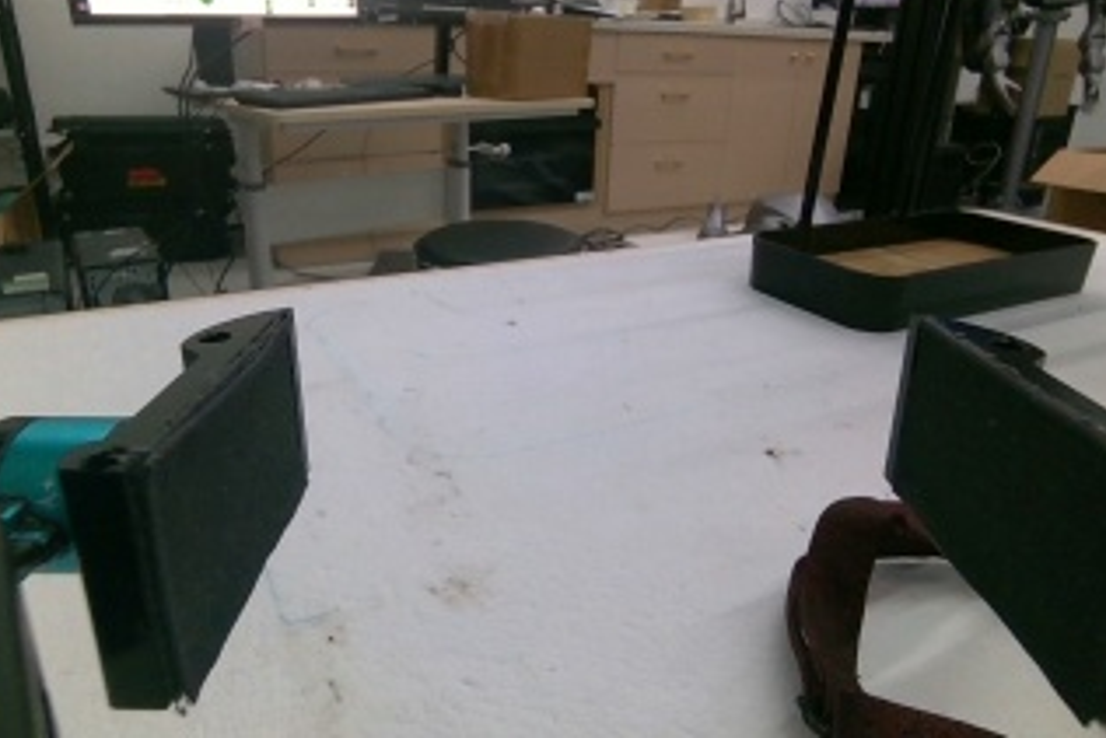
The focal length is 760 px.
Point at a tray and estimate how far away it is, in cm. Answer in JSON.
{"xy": [1009, 264], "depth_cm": 40.9}
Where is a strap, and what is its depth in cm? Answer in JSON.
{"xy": [869, 529], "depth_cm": 17.4}
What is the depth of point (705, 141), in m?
3.142
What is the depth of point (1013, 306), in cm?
42.3
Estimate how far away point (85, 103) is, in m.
2.616
